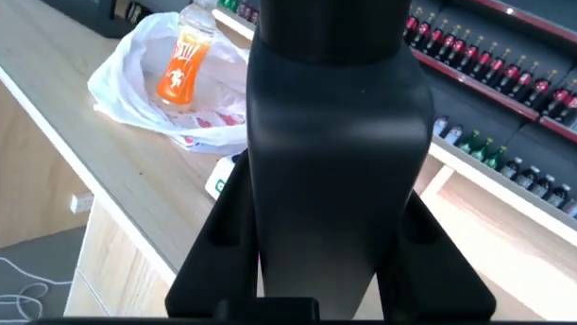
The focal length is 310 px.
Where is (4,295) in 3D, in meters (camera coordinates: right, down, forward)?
(-0.990, 0.463, 1.077)

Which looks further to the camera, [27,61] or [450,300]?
[27,61]

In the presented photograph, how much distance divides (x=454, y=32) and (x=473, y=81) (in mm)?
330

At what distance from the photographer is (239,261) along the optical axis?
0.251 feet

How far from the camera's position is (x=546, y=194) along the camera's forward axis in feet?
5.06

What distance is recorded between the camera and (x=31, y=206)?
1.16 m

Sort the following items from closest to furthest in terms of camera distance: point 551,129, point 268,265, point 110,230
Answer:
point 268,265 → point 110,230 → point 551,129

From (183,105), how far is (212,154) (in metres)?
0.14

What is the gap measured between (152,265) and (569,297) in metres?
0.67

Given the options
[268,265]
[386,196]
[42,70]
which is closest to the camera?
[386,196]

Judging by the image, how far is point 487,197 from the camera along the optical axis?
56.5 centimetres

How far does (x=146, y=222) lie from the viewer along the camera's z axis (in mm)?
346

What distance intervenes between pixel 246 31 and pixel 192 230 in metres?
0.53

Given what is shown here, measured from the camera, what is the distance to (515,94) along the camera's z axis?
1.69m

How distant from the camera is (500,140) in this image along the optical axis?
1.78 meters

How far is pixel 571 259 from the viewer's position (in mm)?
517

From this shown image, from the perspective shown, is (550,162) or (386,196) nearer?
(386,196)

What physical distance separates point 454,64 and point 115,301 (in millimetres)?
2040

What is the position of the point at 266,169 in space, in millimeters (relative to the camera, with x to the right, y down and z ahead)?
(-4, 1, 61)

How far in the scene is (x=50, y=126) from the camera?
40.5 centimetres

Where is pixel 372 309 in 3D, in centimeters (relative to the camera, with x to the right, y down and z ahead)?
(10.7, 18.7, 39.1)

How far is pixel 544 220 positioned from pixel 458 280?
528 millimetres
